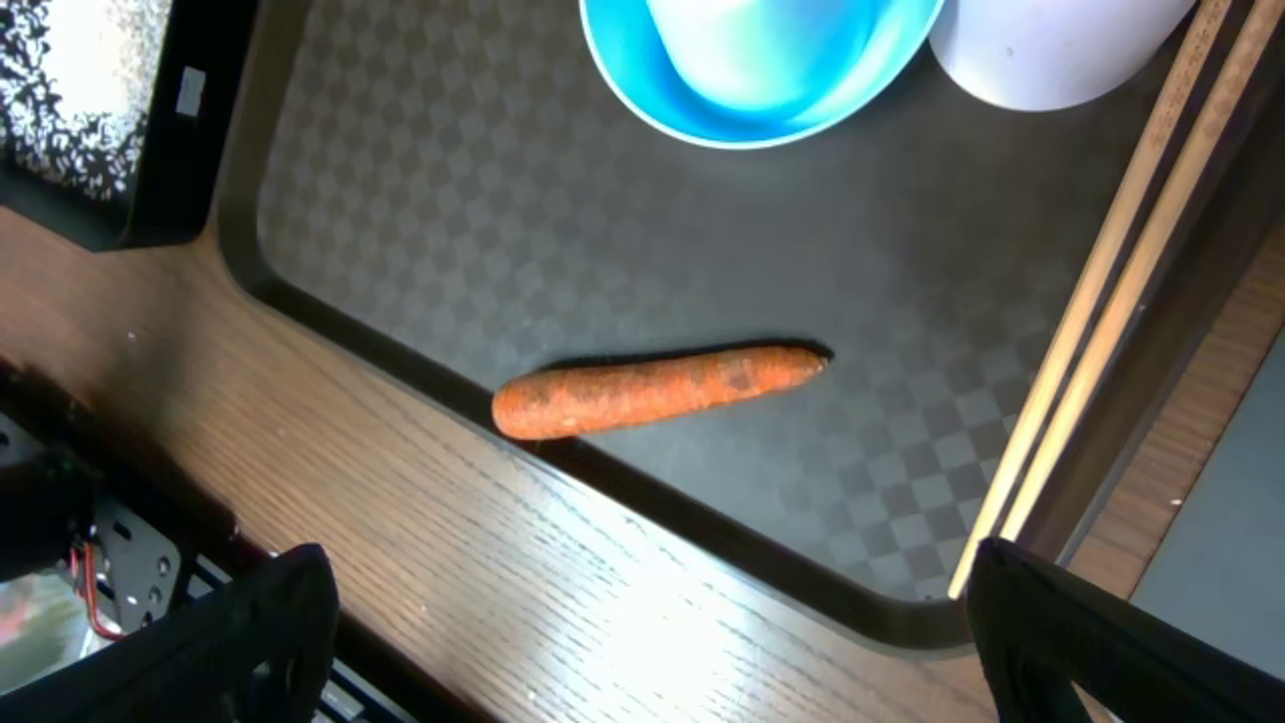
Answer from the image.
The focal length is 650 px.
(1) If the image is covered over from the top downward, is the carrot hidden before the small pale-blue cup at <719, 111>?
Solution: no
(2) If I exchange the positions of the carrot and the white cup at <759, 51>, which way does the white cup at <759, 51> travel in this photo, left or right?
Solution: left
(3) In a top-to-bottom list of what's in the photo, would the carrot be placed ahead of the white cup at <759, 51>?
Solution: no
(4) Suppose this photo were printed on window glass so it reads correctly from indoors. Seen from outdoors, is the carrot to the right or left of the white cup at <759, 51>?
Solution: right
